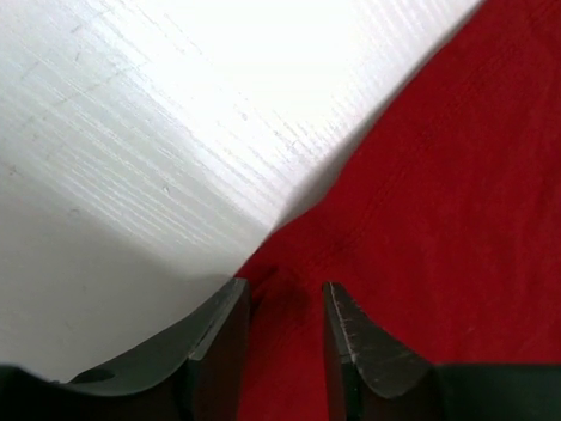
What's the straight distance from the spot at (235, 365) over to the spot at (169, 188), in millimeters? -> 55 millimetres.
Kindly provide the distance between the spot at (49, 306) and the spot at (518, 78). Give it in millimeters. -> 186 millimetres.
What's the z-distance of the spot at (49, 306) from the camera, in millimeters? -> 136 millimetres.
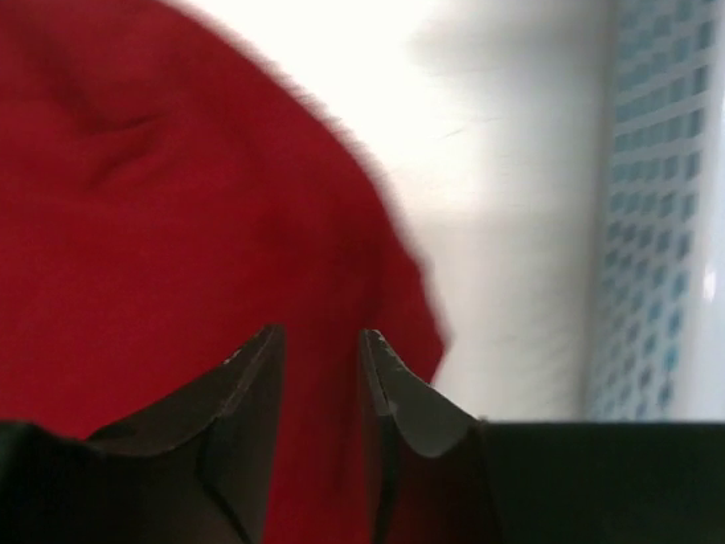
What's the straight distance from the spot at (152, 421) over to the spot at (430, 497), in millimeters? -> 48 millimetres.
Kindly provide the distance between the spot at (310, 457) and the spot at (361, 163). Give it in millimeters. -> 120 millimetres.
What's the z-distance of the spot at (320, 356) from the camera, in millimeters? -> 207 millimetres.
